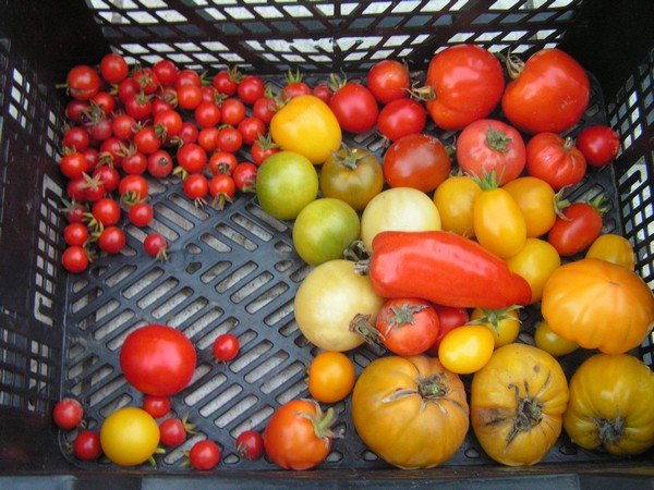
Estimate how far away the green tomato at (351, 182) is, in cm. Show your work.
Edges: (319, 178), (384, 178)
Actual span ≈ 5.9 cm
Span in pixels = 384 - 319 = 65 px
Focal length ≈ 720 px
Depth = focal length * actual span / span in pixels = 720 * 5.9 / 65 = 65.4 cm
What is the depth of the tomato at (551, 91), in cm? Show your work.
Edges: (502, 97), (590, 97)
Actual span ≈ 8.1 cm
Span in pixels = 590 - 502 = 88 px
Depth = focal length * actual span / span in pixels = 720 * 8.1 / 88 = 66.3 cm
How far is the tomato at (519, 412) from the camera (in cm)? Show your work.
Edges: (515, 342), (515, 467)
Actual span ≈ 10.2 cm
Span in pixels = 467 - 342 = 125 px
Depth = focal length * actual span / span in pixels = 720 * 10.2 / 125 = 58.8 cm
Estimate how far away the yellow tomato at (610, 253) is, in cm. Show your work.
Edges: (587, 250), (635, 262)
Actual span ≈ 4.4 cm
Span in pixels = sqrt((635 - 587)^2 + (262 - 250)^2) = 49 px
Depth = focal length * actual span / span in pixels = 720 * 4.4 / 49 = 64.7 cm
